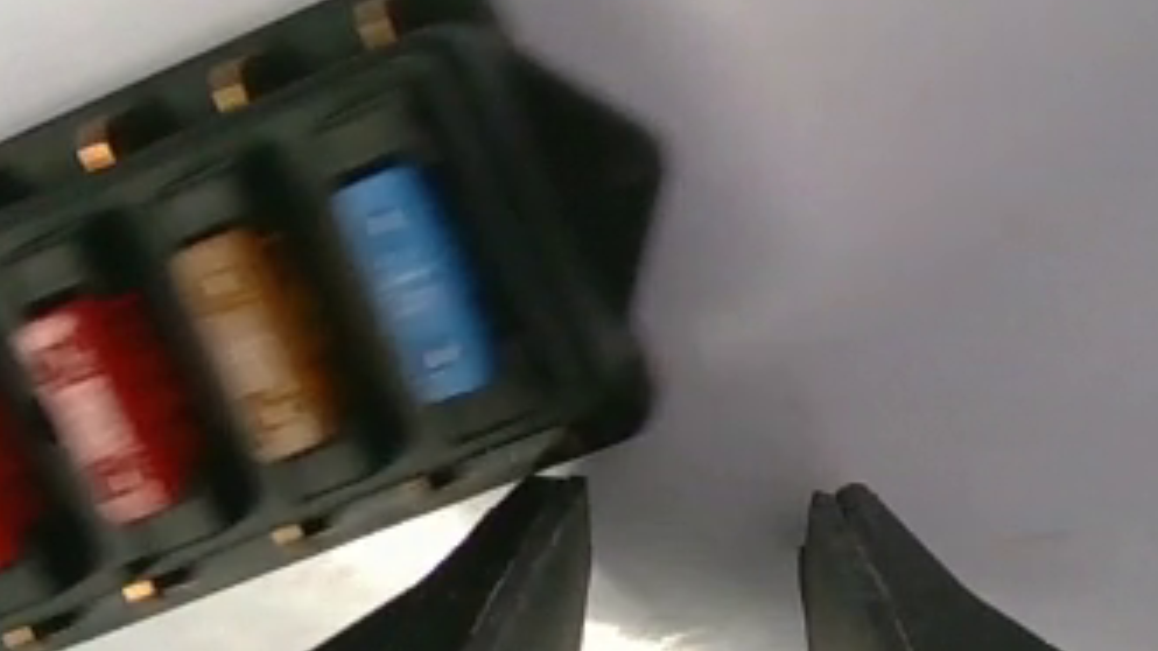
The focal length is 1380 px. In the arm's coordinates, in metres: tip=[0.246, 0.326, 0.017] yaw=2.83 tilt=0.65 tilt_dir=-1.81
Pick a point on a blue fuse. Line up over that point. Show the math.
Blue fuse: at (397, 222)
Going straight down, the gripper lands at: (673, 492)
Error right in the image ≈ -0.020 m
Error up in the image ≈ 0.036 m
Image right, in the arm's axes = (cos(yaw), sin(yaw)) = (cos(2.83), sin(2.83)) = (-0.952, 0.307)
Image up, in the arm's axes = (-sin(yaw), cos(yaw)) = (-0.307, -0.952)
Move = error right * image right + error up * image up = -0.020 * (-0.952, 0.307) + 0.036 * (-0.307, -0.952) = (0.008, -0.040) m
Target = tip + move = (0.246, 0.326) + (0.008, -0.040) = (0.254, 0.286) m
Length of the move = sqrt(0.008^2 + (-0.040)^2) = 0.041 m
Lined up to begin with (within 0.02 m)? 0.041 >= 0.02, so no
